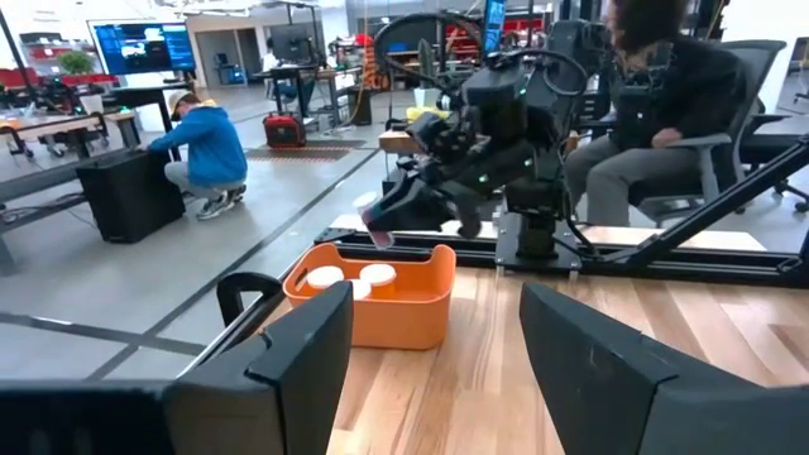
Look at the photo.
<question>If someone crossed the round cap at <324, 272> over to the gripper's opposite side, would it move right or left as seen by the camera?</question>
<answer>Right.</answer>
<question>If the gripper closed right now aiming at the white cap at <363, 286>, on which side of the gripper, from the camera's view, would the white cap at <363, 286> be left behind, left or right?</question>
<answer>Left.</answer>
